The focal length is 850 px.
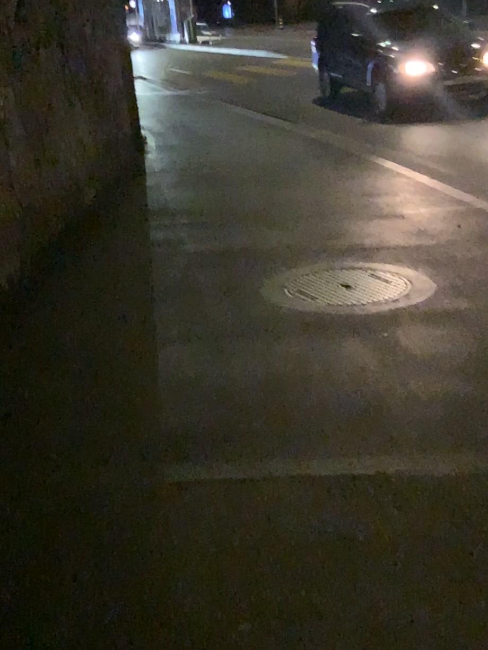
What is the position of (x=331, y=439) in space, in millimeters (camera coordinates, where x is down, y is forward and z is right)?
(425, 3123, 323)

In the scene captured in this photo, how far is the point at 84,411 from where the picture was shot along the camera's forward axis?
3477 mm

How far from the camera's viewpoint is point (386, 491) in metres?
2.75

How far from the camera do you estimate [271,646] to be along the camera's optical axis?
207cm

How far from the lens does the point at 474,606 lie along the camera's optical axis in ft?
7.12

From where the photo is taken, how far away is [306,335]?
13.5 ft

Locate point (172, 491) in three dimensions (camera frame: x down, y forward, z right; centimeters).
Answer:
(56, 283, -24)

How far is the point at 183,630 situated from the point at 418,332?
7.59 ft

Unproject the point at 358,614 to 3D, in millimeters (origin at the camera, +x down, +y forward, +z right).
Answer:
(753, 2168, 299)

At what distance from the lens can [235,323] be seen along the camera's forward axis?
14.3 feet

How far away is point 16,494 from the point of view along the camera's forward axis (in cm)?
284

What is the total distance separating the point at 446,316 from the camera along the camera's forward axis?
14.1ft

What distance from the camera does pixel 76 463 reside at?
3046 millimetres

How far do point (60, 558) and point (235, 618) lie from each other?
1.97 ft
